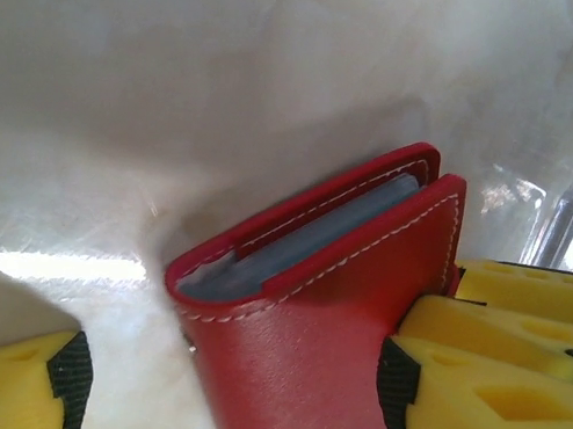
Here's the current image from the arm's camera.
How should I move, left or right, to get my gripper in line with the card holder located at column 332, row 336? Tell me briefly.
I'm going with right.

